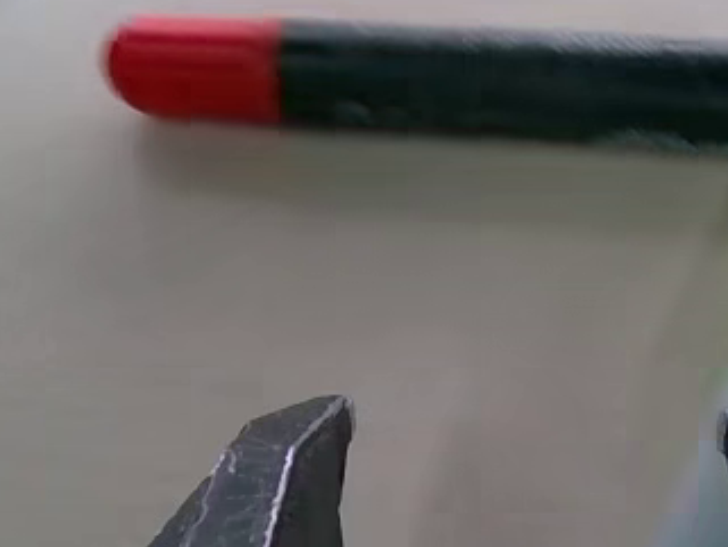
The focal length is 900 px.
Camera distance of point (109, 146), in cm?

Around 16.3 centimeters.

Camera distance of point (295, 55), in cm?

Around 15.6 centimeters.

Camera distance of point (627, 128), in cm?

Around 15.0 centimeters.

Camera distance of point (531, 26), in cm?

Around 17.1 centimeters.

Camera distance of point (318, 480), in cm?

Around 7.8 centimeters.

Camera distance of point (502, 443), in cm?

Around 12.0 centimeters.

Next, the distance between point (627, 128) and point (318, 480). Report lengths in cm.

Around 9.6 centimeters.

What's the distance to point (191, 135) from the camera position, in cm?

Around 16.4 centimeters.

